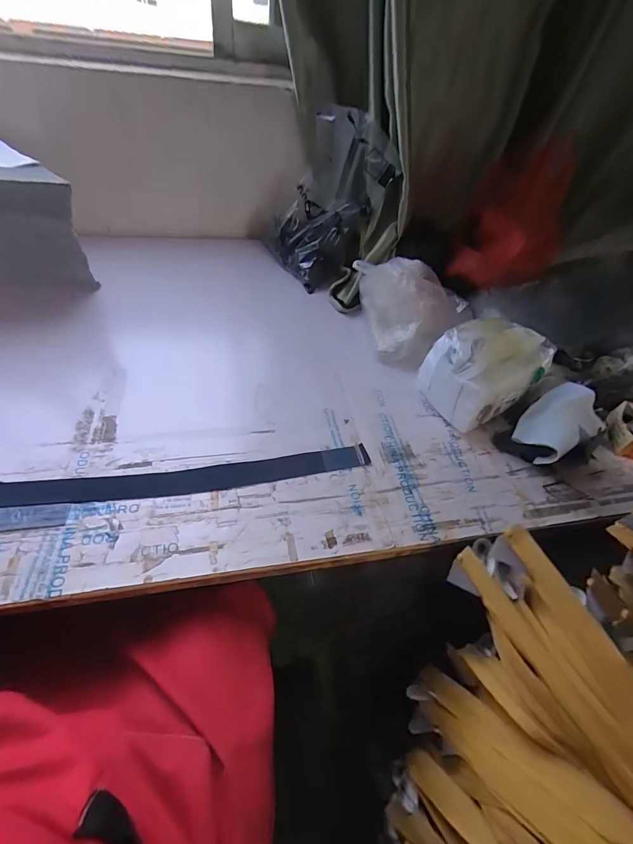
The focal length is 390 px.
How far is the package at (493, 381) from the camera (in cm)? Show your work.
Endpoints: (440, 416), (533, 330)
Actual size ≈ 21.7 cm
Size in the image = √((533 − 440)² + (416 − 330)²) = 127 px
Depth = focal length × actual size / size in the image = 390 × 21.7 / 127 = 66.6 cm
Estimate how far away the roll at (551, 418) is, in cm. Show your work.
Endpoints: (514, 442), (592, 390)
Actual size ≈ 15.2 cm
Size in the image = √((592 − 514)² + (442 − 390)²) = 94 px
Depth = focal length × actual size / size in the image = 390 × 15.2 / 94 = 63.1 cm
